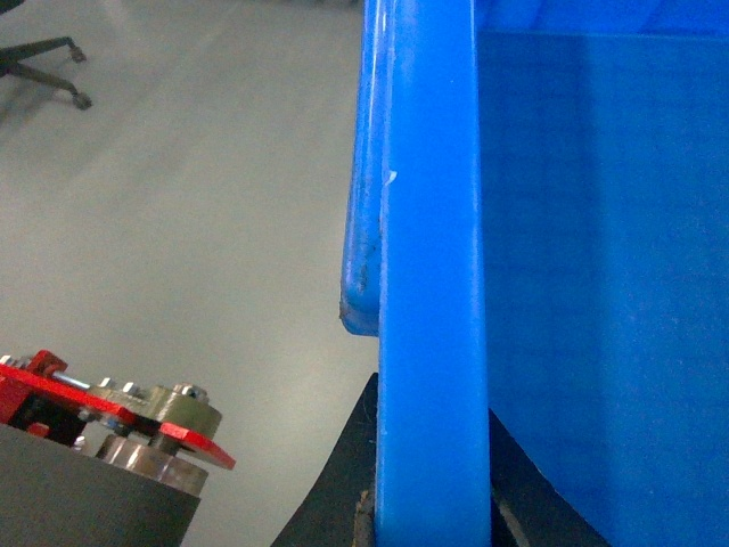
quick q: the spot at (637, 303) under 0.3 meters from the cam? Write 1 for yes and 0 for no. 1
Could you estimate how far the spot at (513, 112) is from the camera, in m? The camera is 0.258 meters from the spot at (513, 112).
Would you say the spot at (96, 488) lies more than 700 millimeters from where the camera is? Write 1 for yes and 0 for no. 0
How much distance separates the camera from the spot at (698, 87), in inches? The camera is 10.4 inches from the spot at (698, 87).
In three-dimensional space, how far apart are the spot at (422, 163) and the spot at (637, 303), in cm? Somewhere around 19.9 centimeters.
